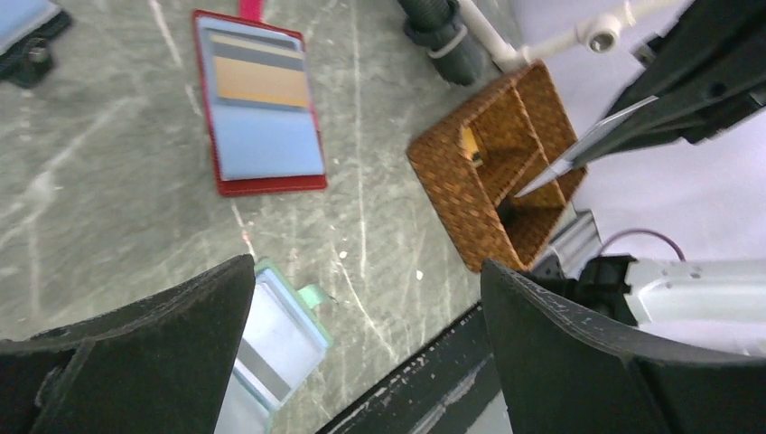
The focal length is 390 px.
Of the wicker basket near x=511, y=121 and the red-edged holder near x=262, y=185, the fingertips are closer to the red-edged holder.
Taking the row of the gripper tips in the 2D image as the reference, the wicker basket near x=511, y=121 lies above it.
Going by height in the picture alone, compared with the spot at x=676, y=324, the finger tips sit higher.
